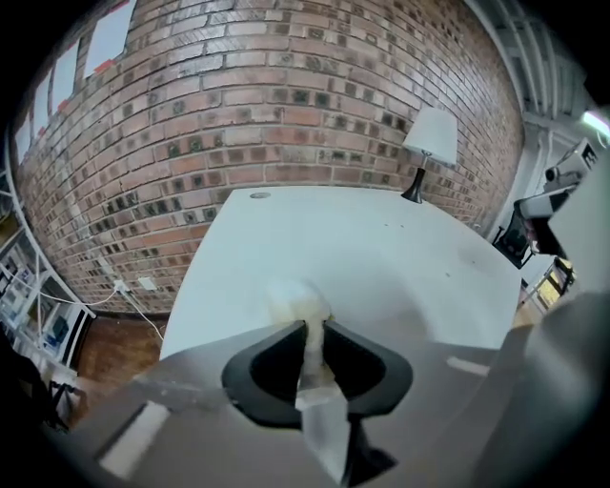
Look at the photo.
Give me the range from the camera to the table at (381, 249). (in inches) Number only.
8.7
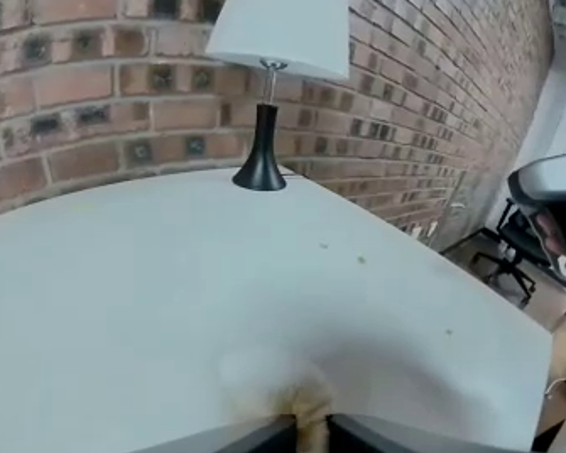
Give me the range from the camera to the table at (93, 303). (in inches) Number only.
7.3
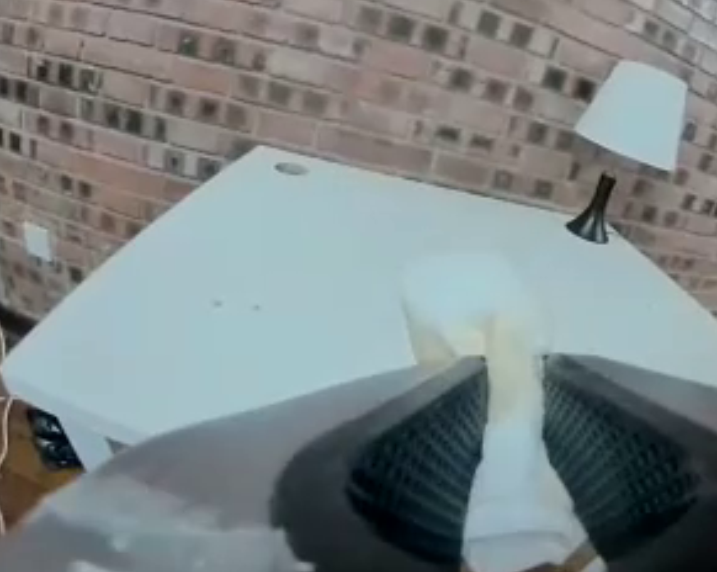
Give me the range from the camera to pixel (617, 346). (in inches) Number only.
15.0
